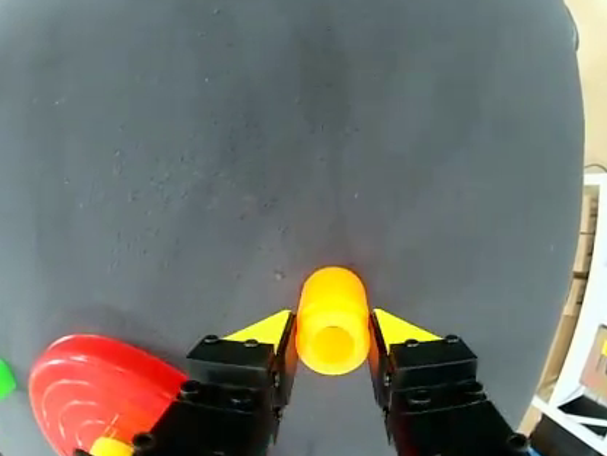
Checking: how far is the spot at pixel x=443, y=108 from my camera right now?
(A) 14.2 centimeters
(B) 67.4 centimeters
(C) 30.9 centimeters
A
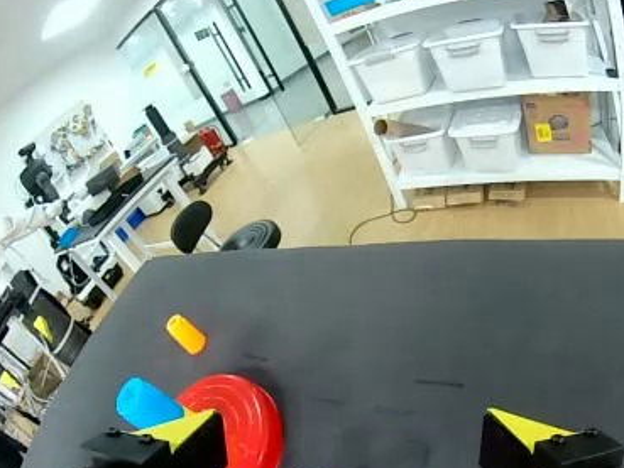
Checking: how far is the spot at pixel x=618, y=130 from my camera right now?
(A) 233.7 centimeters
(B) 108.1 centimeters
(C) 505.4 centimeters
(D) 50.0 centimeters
B
